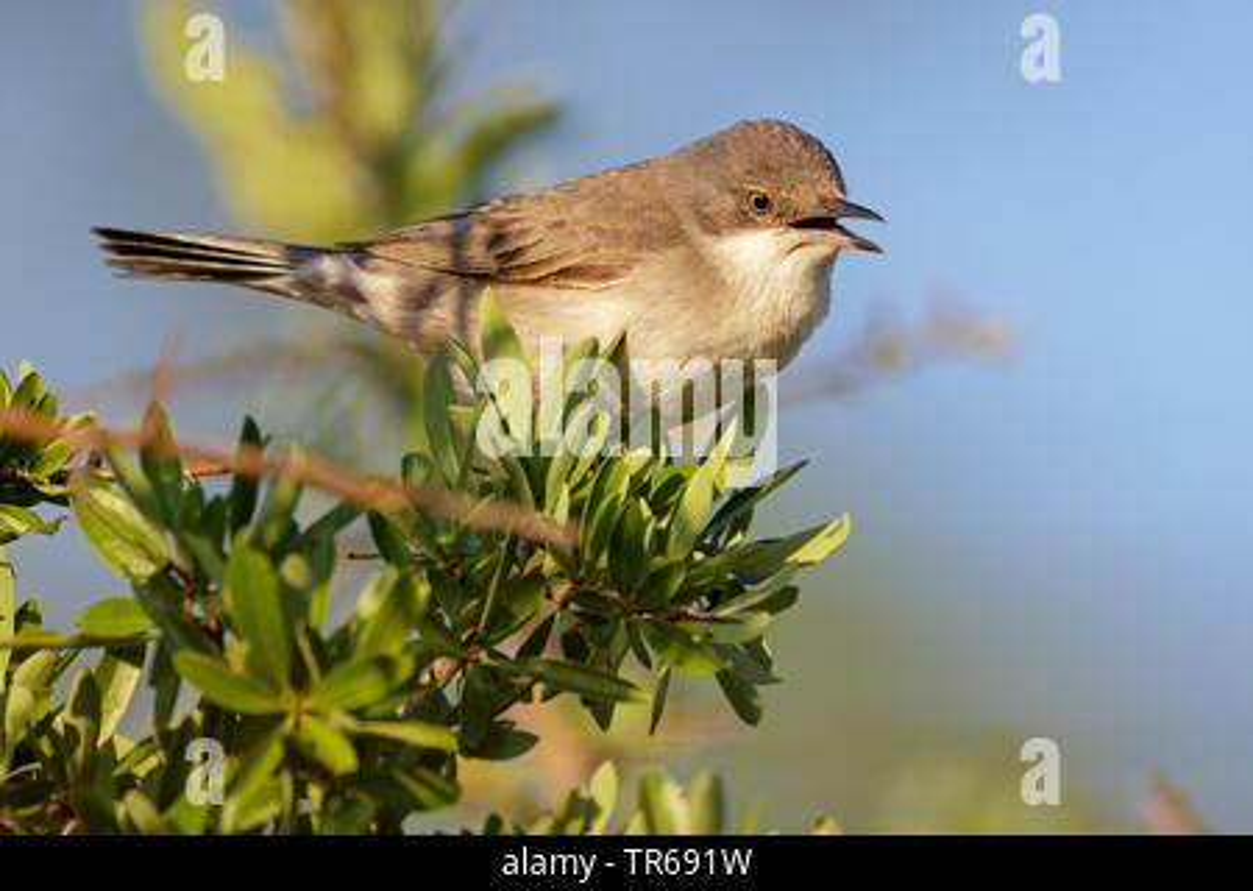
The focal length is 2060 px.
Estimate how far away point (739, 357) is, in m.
0.33
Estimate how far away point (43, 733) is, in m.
0.20
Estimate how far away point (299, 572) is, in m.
0.19
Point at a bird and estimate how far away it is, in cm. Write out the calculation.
Location: (583, 254)
Endpoints: (115, 265), (872, 243)
Size in pixels = √((872 - 115)² + (265 - 243)²) = 757 px
True size ≈ 12.9 cm
Distance = focal length × true size / size in pixels = 2060 × 12.9 / 757 = 35.1 cm
